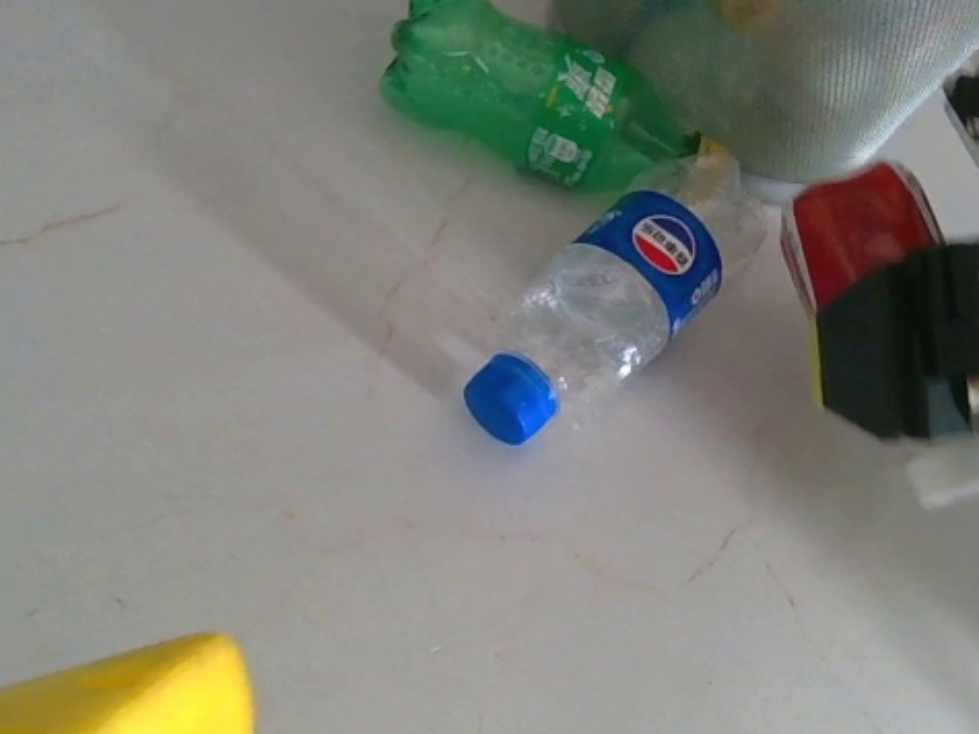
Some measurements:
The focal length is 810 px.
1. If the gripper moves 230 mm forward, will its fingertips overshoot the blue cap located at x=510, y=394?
Yes.
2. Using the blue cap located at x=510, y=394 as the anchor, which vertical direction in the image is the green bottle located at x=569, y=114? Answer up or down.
Up.
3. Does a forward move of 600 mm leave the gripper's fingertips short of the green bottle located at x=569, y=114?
No.
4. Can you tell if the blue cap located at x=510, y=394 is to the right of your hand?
No.
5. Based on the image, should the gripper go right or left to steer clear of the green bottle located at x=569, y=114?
Right.
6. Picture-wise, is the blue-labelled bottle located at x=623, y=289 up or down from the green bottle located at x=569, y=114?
Down.
